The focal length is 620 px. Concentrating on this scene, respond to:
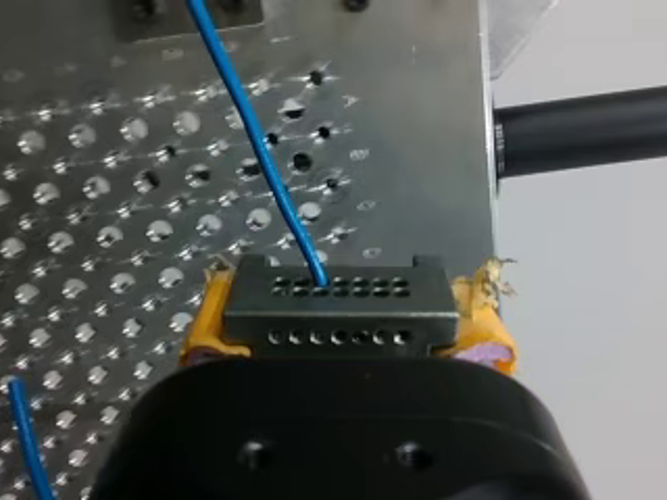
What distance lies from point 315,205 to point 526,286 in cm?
12.5

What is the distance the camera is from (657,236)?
30.0cm

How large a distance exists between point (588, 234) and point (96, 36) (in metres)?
0.230

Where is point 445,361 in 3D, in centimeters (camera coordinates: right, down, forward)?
(1.6, 1.6, 9.0)

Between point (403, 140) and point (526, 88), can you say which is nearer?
point (403, 140)

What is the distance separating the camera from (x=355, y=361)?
0.090m

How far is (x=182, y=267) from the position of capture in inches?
9.96

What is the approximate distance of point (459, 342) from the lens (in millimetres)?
122

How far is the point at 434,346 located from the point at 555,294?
0.678ft

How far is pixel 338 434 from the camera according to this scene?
77 millimetres

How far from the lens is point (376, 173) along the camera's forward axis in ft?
0.790

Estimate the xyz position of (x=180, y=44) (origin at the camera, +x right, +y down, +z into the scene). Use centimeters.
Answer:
(-5.5, -7.4, 22.8)

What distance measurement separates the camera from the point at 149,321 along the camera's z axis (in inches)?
10.28

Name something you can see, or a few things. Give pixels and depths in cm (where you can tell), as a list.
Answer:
- blue cable [251,126]
- connector [334,303]: 12.2 cm

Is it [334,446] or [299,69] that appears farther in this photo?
[299,69]

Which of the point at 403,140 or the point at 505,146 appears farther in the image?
the point at 505,146

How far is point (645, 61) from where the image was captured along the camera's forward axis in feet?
0.863

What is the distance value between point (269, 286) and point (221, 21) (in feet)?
0.436
